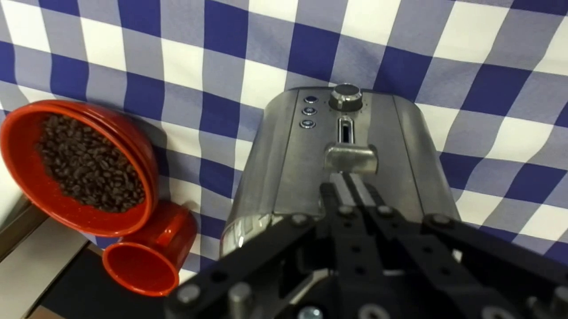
[request] How much jaw opening does the round knob require (mm)?
[reply] 24 mm.
